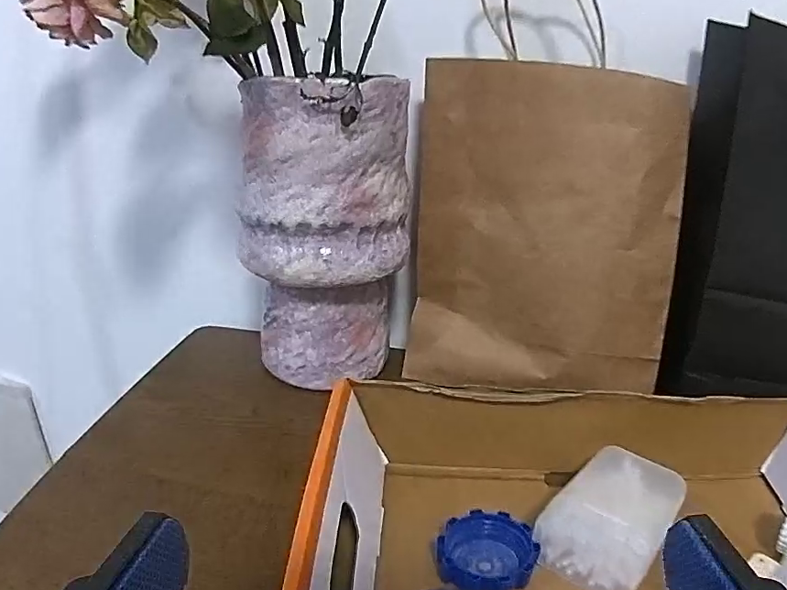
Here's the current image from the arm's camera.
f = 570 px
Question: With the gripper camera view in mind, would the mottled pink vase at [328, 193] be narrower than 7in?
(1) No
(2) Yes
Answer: 2

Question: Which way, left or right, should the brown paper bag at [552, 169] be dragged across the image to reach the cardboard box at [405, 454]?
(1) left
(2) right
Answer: 1

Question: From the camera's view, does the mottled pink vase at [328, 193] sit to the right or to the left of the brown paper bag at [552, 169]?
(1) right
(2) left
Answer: 2

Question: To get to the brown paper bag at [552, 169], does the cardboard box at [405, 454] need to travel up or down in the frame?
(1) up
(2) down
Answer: 1

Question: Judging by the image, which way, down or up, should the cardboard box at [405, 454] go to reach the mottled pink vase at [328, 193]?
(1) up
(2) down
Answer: 1

